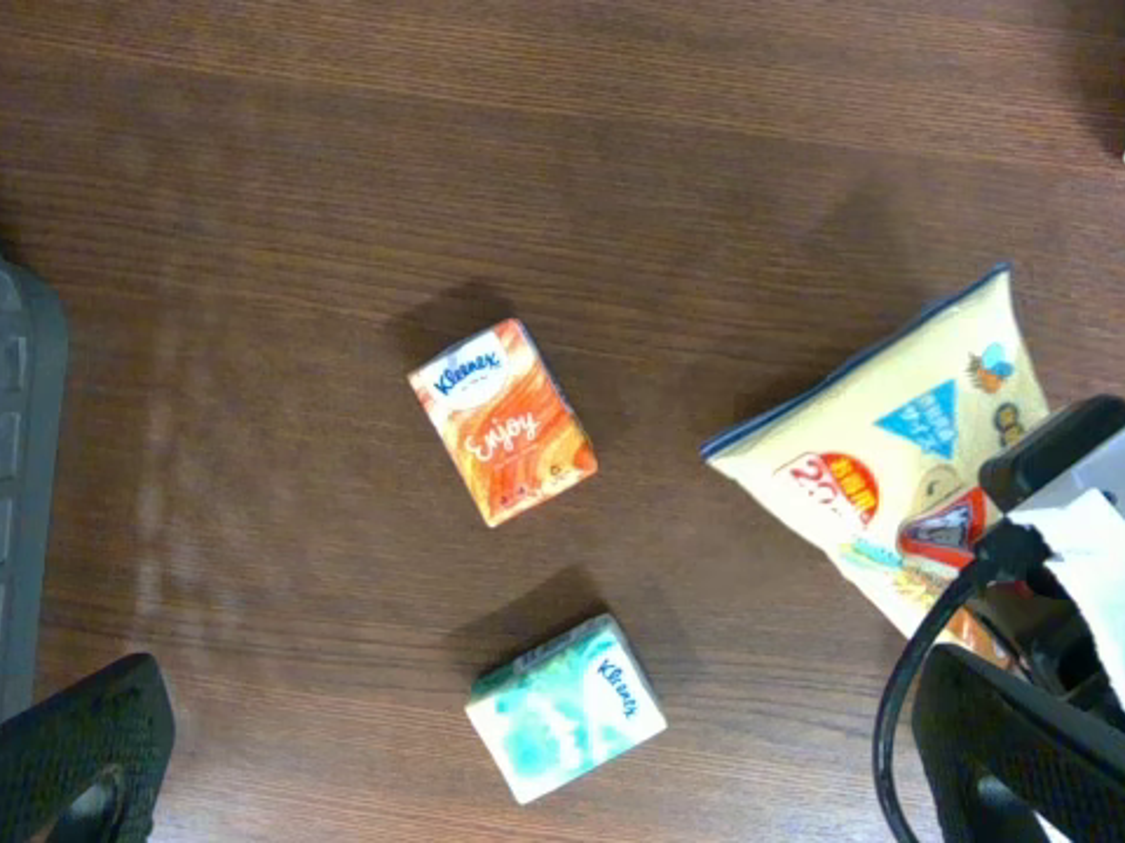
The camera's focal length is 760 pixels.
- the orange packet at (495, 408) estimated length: 7 cm
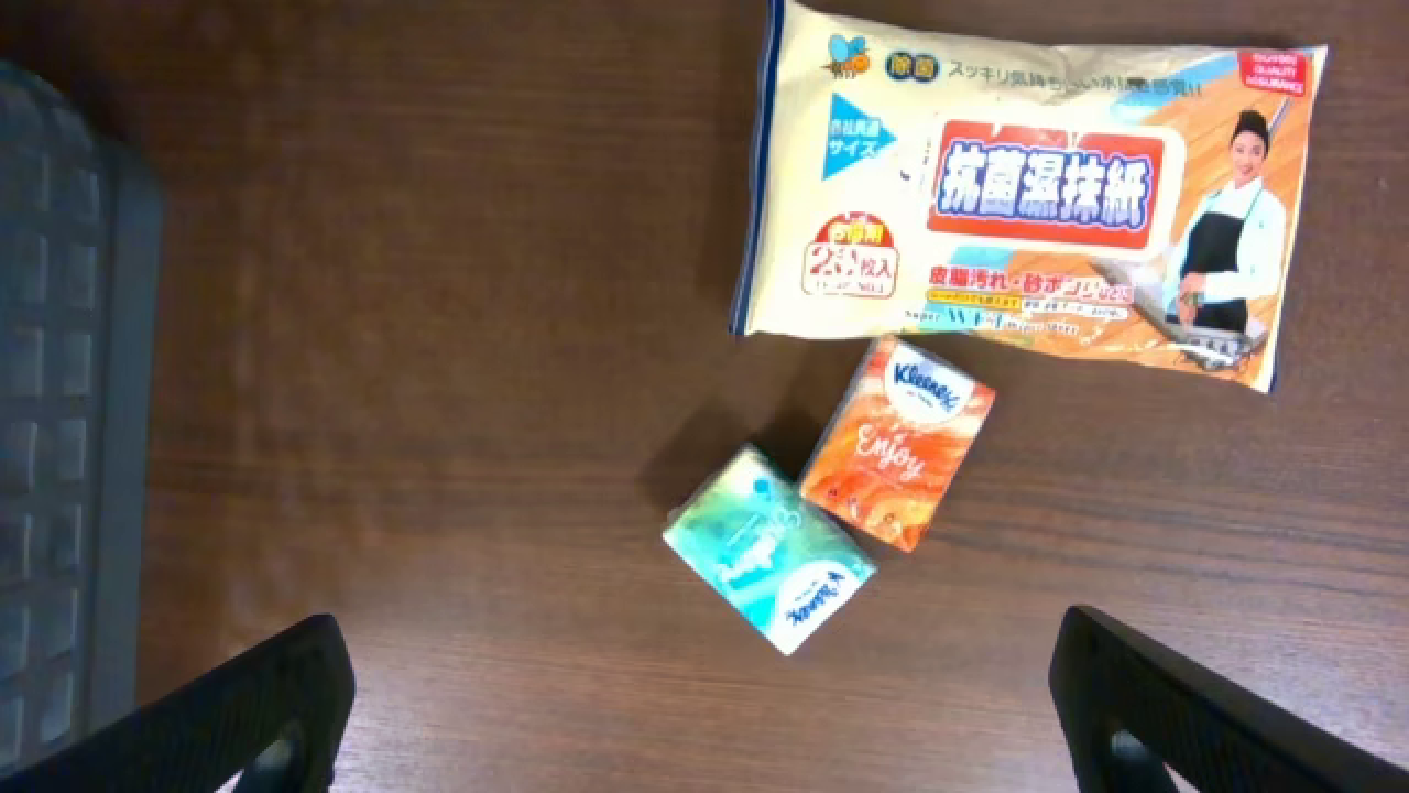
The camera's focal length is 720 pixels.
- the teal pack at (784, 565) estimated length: 7 cm
